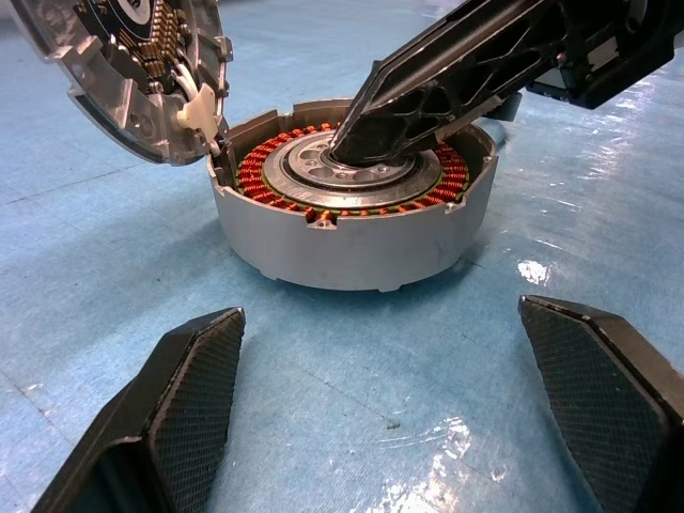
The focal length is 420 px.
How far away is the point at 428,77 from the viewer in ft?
0.366

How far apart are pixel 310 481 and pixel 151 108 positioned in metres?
0.101

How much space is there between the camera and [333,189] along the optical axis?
0.127 meters

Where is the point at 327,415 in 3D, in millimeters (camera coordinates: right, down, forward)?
(-3, 38, 103)

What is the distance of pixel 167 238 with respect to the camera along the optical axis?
0.159m

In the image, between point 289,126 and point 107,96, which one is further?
point 289,126

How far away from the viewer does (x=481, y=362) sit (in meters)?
0.115

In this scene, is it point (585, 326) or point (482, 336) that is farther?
point (482, 336)

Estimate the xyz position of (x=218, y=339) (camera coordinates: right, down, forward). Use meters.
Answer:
(-0.026, 0.017, 0.090)

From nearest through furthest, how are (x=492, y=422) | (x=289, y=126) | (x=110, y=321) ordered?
(x=492, y=422) < (x=110, y=321) < (x=289, y=126)

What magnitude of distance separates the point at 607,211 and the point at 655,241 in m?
0.023

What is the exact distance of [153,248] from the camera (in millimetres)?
154

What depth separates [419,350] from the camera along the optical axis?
0.389ft

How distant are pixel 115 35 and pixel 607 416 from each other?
0.136m

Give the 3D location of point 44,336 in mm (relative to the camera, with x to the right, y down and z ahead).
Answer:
(-86, 22, 121)

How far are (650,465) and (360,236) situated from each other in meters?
0.070

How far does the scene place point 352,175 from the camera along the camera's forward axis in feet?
0.431

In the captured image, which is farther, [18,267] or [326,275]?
[18,267]

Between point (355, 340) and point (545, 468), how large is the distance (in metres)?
0.055

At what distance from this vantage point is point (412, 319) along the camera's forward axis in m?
0.128

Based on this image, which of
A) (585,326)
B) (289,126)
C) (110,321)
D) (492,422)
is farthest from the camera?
(289,126)

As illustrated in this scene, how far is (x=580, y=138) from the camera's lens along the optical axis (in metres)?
0.243
